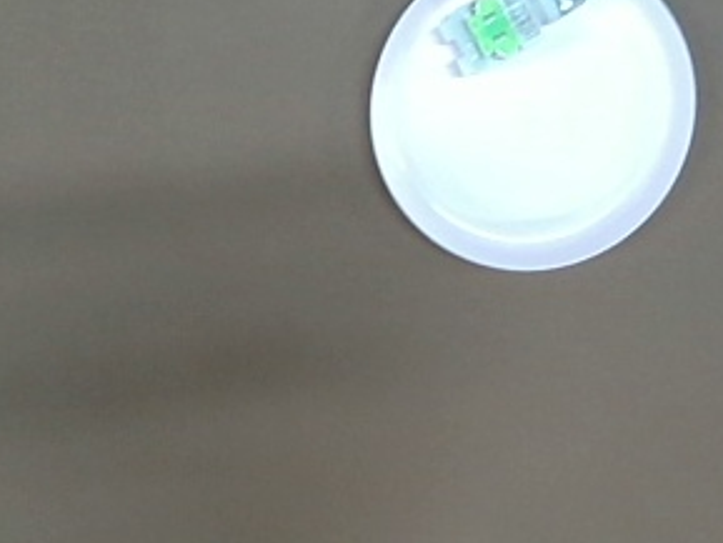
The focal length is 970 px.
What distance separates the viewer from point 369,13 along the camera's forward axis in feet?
1.830

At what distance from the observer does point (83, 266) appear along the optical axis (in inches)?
23.71

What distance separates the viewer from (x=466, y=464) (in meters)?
0.627

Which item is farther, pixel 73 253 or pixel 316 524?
pixel 316 524

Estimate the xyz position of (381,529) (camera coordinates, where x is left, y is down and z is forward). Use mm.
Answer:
(-13, 172, 641)

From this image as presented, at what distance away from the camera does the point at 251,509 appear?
0.641 m

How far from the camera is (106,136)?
0.581m

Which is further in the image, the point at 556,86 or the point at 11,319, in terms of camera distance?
the point at 11,319

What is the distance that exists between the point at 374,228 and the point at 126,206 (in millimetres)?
151

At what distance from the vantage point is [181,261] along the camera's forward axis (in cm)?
59.9

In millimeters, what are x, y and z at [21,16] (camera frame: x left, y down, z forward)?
(196, -147, 565)

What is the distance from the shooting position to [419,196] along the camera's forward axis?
1.885 ft

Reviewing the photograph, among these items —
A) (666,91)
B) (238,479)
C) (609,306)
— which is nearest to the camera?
(666,91)

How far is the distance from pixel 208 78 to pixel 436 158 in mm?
141

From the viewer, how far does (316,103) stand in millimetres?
572

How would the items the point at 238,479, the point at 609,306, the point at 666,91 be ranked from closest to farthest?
the point at 666,91
the point at 609,306
the point at 238,479

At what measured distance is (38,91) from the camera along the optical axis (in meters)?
0.575

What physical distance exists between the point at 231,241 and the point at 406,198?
0.365 ft

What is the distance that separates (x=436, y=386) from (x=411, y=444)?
0.141 feet

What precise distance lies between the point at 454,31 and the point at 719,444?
31.3cm

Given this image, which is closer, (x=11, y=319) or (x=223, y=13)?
(x=223, y=13)

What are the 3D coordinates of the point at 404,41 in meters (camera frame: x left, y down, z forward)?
(-0.024, -0.129, 0.550)

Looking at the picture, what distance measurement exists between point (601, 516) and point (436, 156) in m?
0.264
